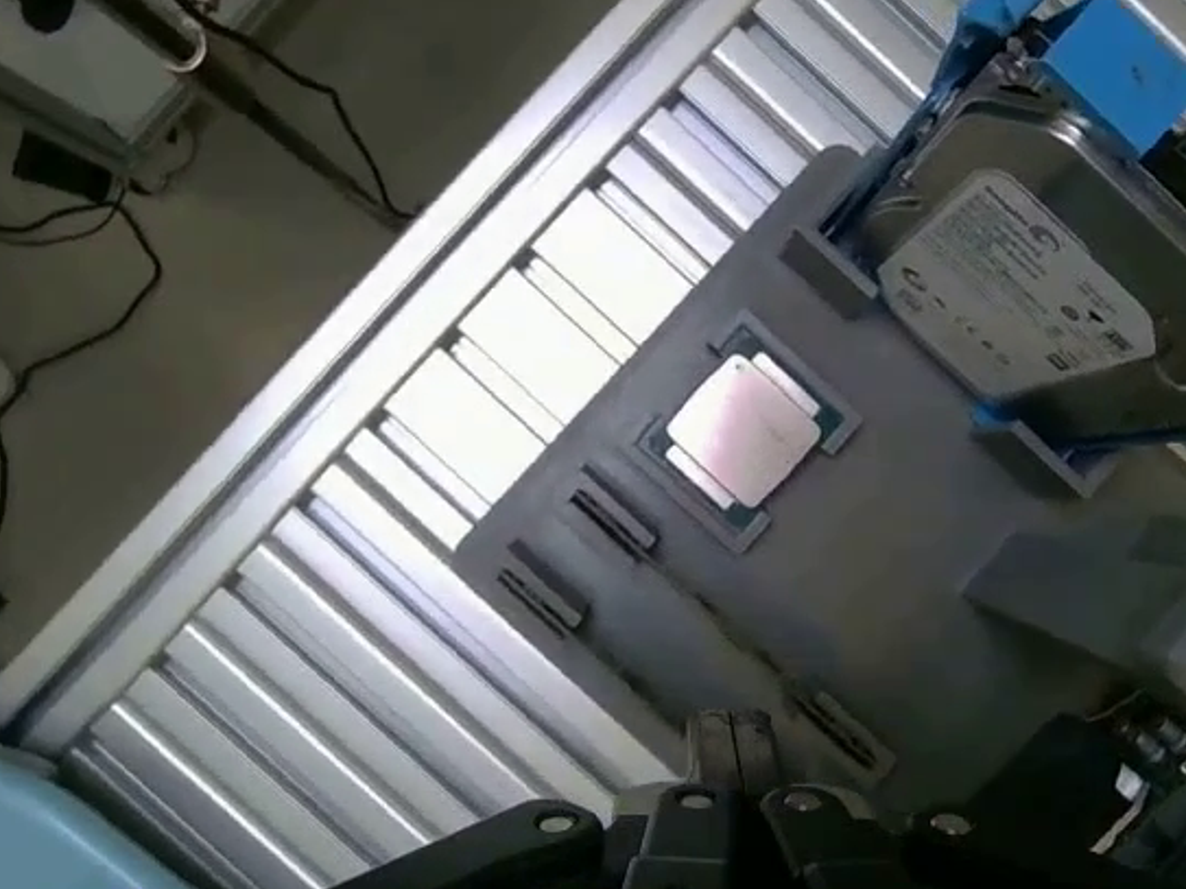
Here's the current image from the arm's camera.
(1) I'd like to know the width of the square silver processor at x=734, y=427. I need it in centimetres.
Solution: 4.8 centimetres.
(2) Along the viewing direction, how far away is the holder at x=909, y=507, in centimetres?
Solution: 30.7 centimetres.
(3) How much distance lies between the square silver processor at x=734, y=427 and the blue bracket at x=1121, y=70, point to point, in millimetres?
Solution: 162 millimetres.
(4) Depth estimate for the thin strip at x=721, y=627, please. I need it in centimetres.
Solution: 30.7 centimetres.
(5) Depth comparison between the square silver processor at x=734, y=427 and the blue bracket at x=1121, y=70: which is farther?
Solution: The square silver processor.
